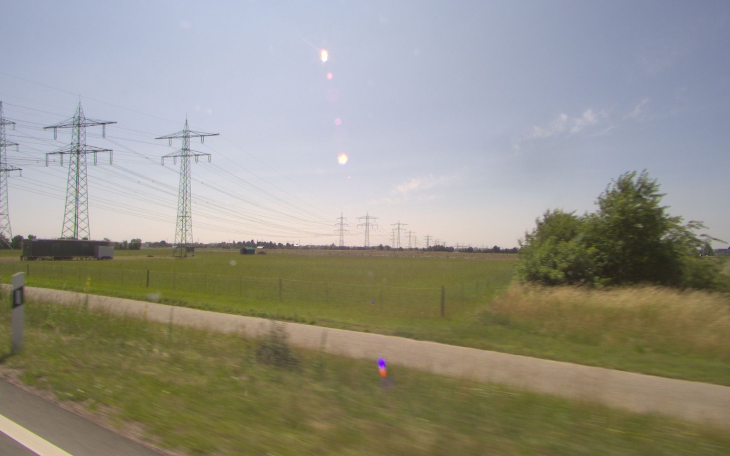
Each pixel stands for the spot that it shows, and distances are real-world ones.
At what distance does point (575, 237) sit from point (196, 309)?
2098 cm

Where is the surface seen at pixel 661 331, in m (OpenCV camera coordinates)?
(8.97, 3.02, 12.37)

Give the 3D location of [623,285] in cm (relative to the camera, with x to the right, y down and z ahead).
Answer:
(1284, 274, 2031)

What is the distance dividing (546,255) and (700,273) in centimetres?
621

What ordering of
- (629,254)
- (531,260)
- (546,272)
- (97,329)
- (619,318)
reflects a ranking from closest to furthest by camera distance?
(97,329)
(619,318)
(546,272)
(531,260)
(629,254)

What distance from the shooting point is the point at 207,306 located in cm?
1666

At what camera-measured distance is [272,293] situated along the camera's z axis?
793 inches

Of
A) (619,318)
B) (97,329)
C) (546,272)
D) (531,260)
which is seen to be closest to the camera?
(97,329)

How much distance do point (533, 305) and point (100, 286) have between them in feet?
75.2

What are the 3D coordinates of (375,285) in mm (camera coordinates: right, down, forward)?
(605, 3457, 25151)

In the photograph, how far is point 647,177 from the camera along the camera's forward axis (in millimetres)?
21202

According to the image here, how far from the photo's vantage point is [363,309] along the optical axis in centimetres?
1652

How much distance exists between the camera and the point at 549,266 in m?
20.1

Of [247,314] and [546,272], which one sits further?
[546,272]

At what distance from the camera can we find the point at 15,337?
5399 mm

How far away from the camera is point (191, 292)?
20.9m

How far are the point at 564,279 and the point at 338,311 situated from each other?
1058cm

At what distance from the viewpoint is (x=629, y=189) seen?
21.4 meters

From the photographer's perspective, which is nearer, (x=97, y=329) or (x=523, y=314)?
(x=97, y=329)

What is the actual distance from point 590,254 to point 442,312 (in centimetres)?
942

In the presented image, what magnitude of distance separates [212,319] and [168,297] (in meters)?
5.53

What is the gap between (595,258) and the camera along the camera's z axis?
2139cm

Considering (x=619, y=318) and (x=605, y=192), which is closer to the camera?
(x=619, y=318)
